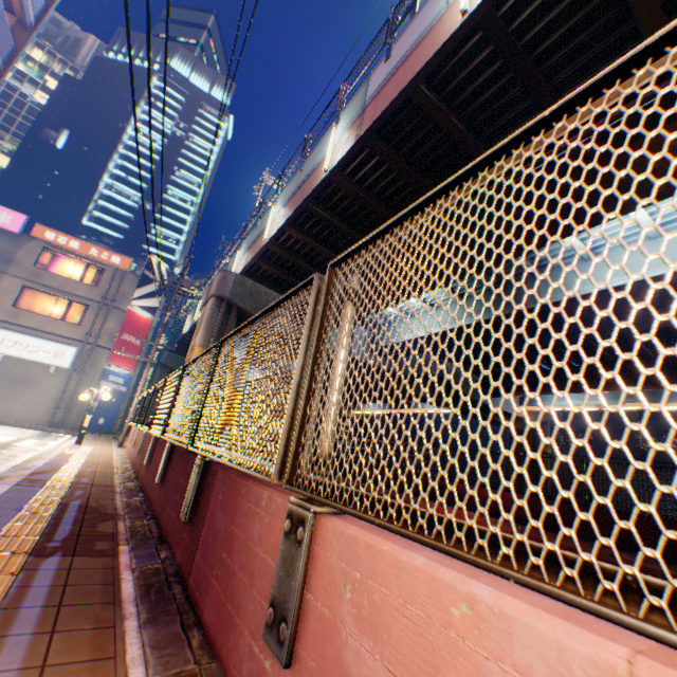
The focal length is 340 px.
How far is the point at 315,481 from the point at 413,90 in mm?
9074

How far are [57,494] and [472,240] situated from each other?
1093cm

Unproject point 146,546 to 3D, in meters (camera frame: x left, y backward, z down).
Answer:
(2.06, -3.63, 2.23)

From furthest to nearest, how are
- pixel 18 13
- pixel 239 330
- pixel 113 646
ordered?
1. pixel 18 13
2. pixel 239 330
3. pixel 113 646

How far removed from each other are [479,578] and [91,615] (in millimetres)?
2721

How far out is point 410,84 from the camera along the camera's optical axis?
7602 millimetres

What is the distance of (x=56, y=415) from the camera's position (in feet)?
70.9

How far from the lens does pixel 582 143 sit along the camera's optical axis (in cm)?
740

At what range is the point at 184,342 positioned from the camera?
33.7m

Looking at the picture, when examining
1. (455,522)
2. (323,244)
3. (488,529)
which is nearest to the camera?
(488,529)

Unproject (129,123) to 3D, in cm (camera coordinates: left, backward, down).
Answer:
(3379, -5475, -3482)

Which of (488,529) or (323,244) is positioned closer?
(488,529)

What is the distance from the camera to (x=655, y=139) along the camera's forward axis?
6398mm

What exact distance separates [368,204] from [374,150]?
202 centimetres

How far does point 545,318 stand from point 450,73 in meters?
9.96

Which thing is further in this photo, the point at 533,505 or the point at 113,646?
the point at 533,505

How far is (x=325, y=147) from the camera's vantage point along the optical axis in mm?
11445

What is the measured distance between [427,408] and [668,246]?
30.0m

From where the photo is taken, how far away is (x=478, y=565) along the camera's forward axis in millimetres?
717

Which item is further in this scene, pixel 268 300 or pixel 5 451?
pixel 268 300

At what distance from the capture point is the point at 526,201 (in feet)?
27.2

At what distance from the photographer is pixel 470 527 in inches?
31.8

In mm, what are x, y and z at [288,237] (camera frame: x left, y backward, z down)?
(2165, -14586, -4353)
